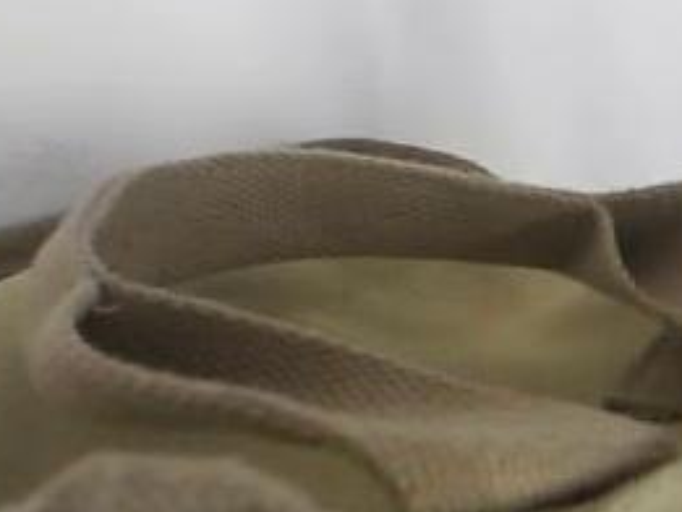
Prompt: So how far away from us is point (348,144) in this picture?
A) 8.3 centimeters
B) 22.2 centimeters
C) 13.6 centimeters
D) 36.2 centimeters
Response: D

Prompt: In this image, is point (411,192) over 60 centimeters away from the camera?
A) No
B) Yes
Response: A

Prompt: Of the two, point (304,77) and point (657,3), which is closest to the camera?
A) point (657,3)
B) point (304,77)
Response: B

Prompt: From the viewpoint of this shot, is point (150,30) under 20 centimeters away?
A) Yes
B) No
Response: B

Prompt: Let me know the depth of point (134,22).
A) 67.9 centimeters
B) 32.3 centimeters
Response: B

Prompt: How far off is point (286,77) from whoever took this picture?
A) 57.4 centimeters
B) 35.2 centimeters
C) 93.5 centimeters
Response: B

Prompt: Measure the straight-line distance from point (134,22) to point (304,77).
A) 5.2 centimeters
B) 2.6 centimeters
Response: A

